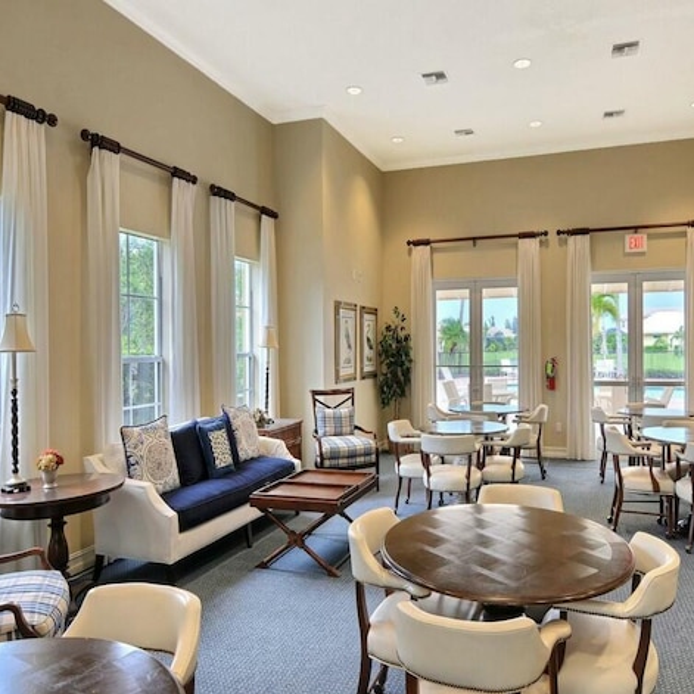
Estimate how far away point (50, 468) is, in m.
3.213
